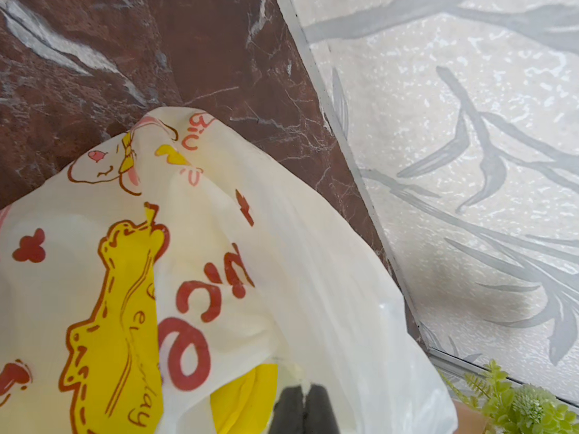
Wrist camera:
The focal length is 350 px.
What depth would a depth sensor at the camera report for the surface at (527,203), in cm? 40.5 centimetres.
What depth would a depth sensor at the camera report for the surface at (535,207), in cm? 40.3 centimetres.
What depth would a depth sensor at the camera report for the surface at (263,26), in cm? 32.1 centimetres.
What depth would a depth sensor at the camera report for the surface at (82,139), in cm? 22.9 centimetres.
What depth would a depth sensor at the camera report for the surface at (515,335), in cm? 64.0 centimetres.
What depth would a depth sensor at the camera report for the surface at (350,111), in cm? 44.0 centimetres.
Checking: how far is the surface at (476,154) from my camera right now, in cm? 39.1 centimetres.
